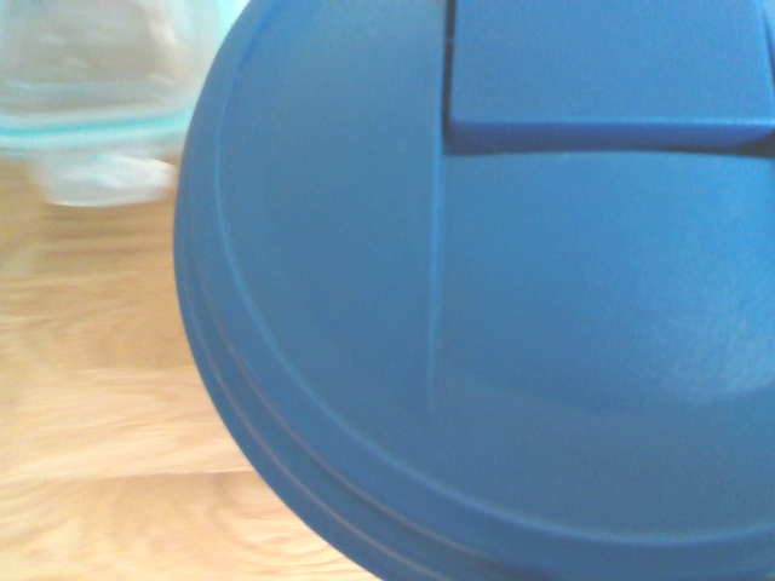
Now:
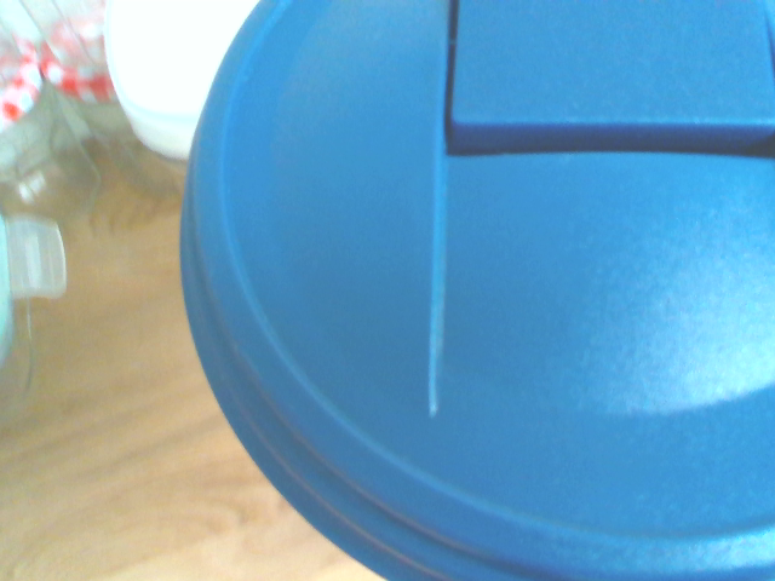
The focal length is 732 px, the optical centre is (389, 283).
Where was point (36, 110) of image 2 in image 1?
out of view
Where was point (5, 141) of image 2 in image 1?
out of view
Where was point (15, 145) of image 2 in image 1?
out of view
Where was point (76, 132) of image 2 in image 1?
out of view
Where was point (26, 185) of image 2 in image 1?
out of view
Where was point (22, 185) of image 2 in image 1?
out of view
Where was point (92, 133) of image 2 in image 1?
out of view
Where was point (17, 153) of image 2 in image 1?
out of view
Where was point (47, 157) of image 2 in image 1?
out of view
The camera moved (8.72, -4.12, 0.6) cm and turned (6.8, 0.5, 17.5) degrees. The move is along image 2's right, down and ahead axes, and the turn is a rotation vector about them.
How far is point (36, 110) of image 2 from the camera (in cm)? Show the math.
In image 1: out of view, so can't triangulate
Depth ≈ 40.1 cm
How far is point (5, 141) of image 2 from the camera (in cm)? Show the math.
In image 1: out of view, so can't triangulate
Depth ≈ 38.9 cm
